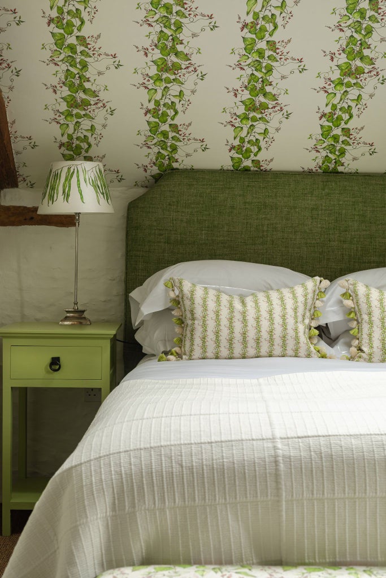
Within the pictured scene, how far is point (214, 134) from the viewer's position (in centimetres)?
266

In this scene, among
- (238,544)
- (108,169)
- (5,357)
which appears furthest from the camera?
(108,169)

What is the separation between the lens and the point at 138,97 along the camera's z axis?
2.58 m

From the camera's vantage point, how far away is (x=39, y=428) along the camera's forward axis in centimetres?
279

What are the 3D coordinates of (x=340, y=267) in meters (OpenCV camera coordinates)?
(0.70, -0.10, 2.67)

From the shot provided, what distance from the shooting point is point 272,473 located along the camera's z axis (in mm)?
1119

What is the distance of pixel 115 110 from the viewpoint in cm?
260

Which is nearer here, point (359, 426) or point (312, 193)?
point (359, 426)

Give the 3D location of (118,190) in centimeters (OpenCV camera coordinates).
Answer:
(-37, -49, 278)

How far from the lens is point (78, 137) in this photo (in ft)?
8.73

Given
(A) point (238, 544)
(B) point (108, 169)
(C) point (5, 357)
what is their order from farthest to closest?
(B) point (108, 169), (C) point (5, 357), (A) point (238, 544)

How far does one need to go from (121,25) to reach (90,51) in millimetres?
176

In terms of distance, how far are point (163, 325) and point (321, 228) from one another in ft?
3.00

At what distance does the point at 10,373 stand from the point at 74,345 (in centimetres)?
28

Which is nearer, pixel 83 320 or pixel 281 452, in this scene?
pixel 281 452

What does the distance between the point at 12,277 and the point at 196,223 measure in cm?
94

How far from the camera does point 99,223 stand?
9.09 ft

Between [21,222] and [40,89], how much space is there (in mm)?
626

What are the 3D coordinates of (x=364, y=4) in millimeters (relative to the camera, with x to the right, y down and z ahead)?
(744, -1236, 2441)

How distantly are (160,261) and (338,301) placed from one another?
0.86 meters

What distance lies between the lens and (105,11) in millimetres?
2416

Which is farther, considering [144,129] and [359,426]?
[144,129]

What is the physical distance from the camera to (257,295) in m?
2.16
